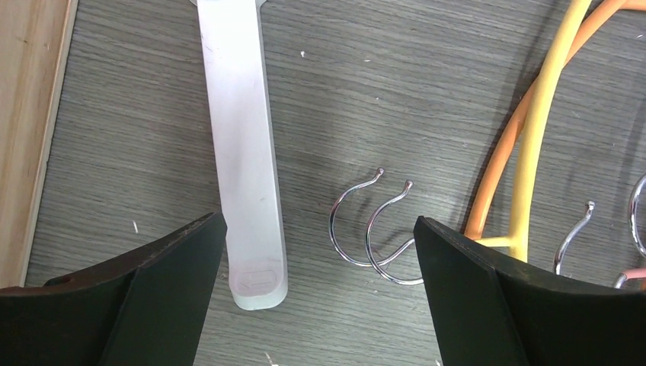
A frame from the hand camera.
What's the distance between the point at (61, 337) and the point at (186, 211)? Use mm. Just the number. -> 135
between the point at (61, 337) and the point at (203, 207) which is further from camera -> point at (203, 207)
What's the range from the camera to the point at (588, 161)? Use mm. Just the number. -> 195
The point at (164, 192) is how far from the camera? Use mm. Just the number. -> 188
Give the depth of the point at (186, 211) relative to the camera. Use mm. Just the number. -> 189
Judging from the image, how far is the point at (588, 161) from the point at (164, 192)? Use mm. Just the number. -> 250
